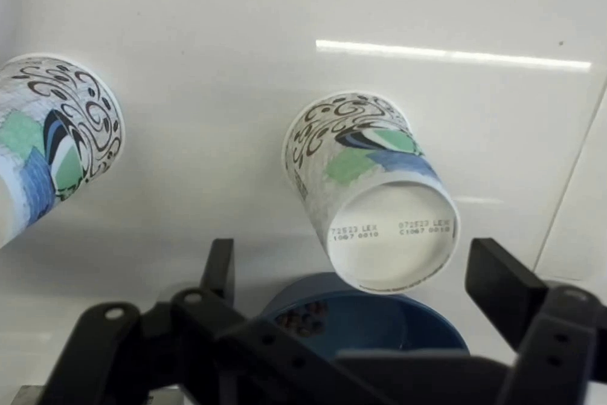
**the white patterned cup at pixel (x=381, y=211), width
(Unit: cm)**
I'd say 6.1 centimetres.

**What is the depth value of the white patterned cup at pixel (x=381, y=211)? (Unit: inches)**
I'd estimate 7.8 inches.

